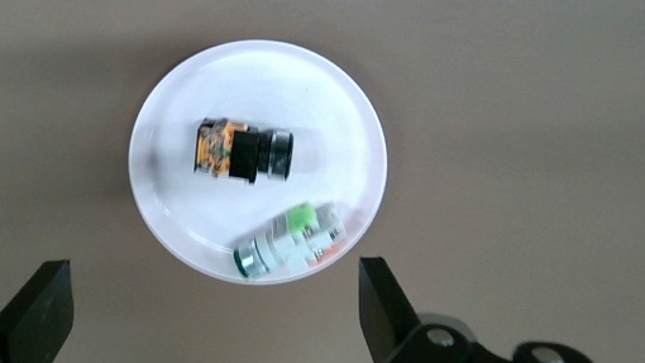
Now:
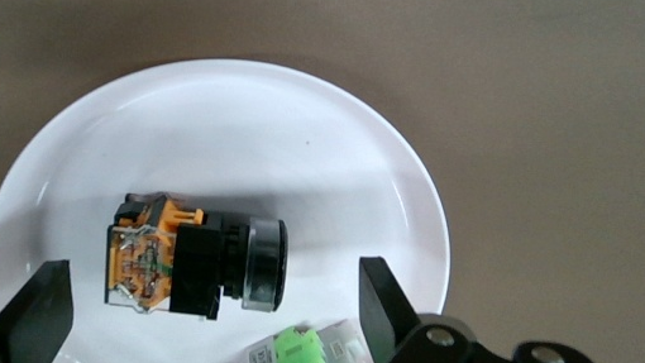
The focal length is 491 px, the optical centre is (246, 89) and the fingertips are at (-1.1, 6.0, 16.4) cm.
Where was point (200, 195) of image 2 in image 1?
[246, 120]
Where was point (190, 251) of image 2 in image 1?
[240, 142]
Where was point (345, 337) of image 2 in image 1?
[329, 208]
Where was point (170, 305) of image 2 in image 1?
[229, 173]
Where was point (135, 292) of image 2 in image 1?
[211, 166]
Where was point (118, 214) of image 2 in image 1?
[201, 124]
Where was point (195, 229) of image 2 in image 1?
[243, 132]
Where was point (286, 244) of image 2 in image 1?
[292, 144]
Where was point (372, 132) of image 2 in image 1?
[343, 85]
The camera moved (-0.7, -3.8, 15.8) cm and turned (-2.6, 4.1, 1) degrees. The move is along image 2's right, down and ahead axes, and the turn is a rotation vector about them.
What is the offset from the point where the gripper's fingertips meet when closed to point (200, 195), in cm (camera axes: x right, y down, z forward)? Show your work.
In image 1: (246, 120)
Lens distortion: small
Corrected for the turn = (246, 120) rotated by (2.6, -4.1, -1) degrees = (211, 98)
Shift in y = 98 - 195 = -97 px
Pixels from centre = 98 - 89 = 9 px
Depth = (focal length * move down - pixels from centre * move ahead) / shift = (491 * (-3.8) - 9 * 15.8) / (-97) = (-1865.8 - 142.2) / (-97) = -2008 / (-97) = 20.7 cm
Right of the camera = (x - centre x) * depth / focal length = (200 - 246) * 20.7 / 491 = -1.9 cm
Down from the camera = (y - centre y) * depth / focal length = (195 - 89) * 20.7 / 491 = 4.5 cm
Offset = (right, down, depth) - fingertips = (-1.9, 4.5, 20.7) - (-1.1, 6.0, 16.4) = (-0.8, -1.5, 4.3) cm
Is that point where the fingertips would close? no
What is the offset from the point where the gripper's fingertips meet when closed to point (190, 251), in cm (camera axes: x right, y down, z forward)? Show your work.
In image 1: (240, 142)
Lens distortion: small
Corrected for the turn = (240, 142) rotated by (2.6, -4.1, -1) degrees = (206, 120)
Shift in y = 120 - 251 = -131 px
Pixels from centre = 120 - 89 = 31 px
Depth = (focal length * move down - pixels from centre * move ahead) / shift = (491 * (-3.8) - 31 * 15.8) / (-131) = (-1865.8 - 489.8) / (-131) = -2355.6 / (-131) = 18.0 cm
Right of the camera = (x - centre x) * depth / focal length = (190 - 246) * 18.0 / 491 = -2.1 cm
Down from the camera = (y - centre y) * depth / focal length = (251 - 89) * 18.0 / 491 = 5.9 cm
Offset = (right, down, depth) - fingertips = (-2.1, 5.9, 18.0) - (-1.1, 6.0, 16.4) = (-1.0, -0.1, 1.6) cm
Is that point where the fingertips would close? no
